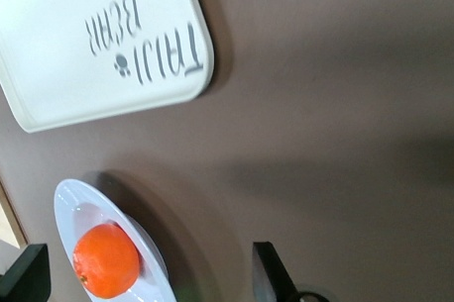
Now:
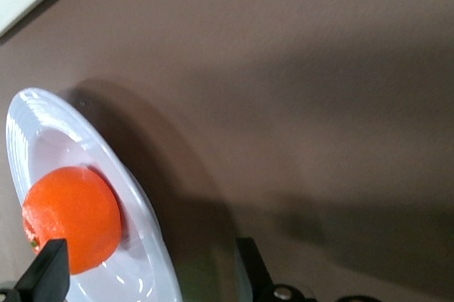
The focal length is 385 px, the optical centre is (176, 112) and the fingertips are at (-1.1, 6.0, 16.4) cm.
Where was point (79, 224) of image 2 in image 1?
[113, 266]
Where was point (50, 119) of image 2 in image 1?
[86, 198]
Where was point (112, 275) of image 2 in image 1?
[135, 297]
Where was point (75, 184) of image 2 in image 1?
[108, 240]
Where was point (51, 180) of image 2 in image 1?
[92, 237]
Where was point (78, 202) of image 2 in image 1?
[112, 252]
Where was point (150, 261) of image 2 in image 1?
[159, 287]
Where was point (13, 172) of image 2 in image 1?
[59, 227]
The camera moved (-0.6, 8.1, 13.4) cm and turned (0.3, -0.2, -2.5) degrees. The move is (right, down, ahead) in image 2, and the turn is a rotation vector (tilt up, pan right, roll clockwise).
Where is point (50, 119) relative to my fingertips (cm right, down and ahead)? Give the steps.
Match in image 1: (86, 198)
Lens distortion: small
Corrected for the turn = (86, 198) rotated by (-0.3, 0.2, 2.5) degrees = (84, 196)
Parallax in y = 196 − 119 = 77 px
Pixels from centre = 196 − 112 = 84 px
Depth = (focal length × move down − pixels from centre × move ahead) / parallax = (385 × 8.1 − 84 × 13.4) / 77 = (3118.5 − 1125.6) / 77 = 1992.9 / 77 = 25.9 cm
Right of the camera = (x − centre x) × depth / focal length = (50 − 176) × 25.9 / 385 = -8.5 cm
Down from the camera = (y − centre y) × depth / focal length = (119 − 112) × 25.9 / 385 = 0.5 cm
Offset = (right, down, depth) − fingertips = (-8.5, 0.5, 25.9) − (-1.1, 6.0, 16.4) = (-7.4, -5.5, 9.5) cm
Between the fingers? no
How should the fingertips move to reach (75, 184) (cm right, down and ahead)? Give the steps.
Match in image 1: (108, 240)
Lens distortion: small
Corrected for the turn = (108, 240) rotated by (-0.3, 0.2, 2.5) degrees = (104, 239)
Parallax in y = 239 − 184 = 55 px
Pixels from centre = 239 − 112 = 127 px
Depth = (focal length × move down − pixels from centre × move ahead) / parallax = (385 × 8.1 − 127 × 13.4) / 55 = (3118.5 − 1701.8) / 55 = 1416.7 / 55 = 25.8 cm
Right of the camera = (x − centre x) × depth / focal length = (75 − 176) × 25.8 / 385 = -6.8 cm
Down from the camera = (y − centre y) × depth / focal length = (184 − 112) × 25.8 / 385 = 4.8 cm
Offset = (right, down, depth) − fingertips = (-6.8, 4.8, 25.8) − (-1.1, 6.0, 16.4) = (-5.7, -1.2, 9.4) cm
Between the fingers? no
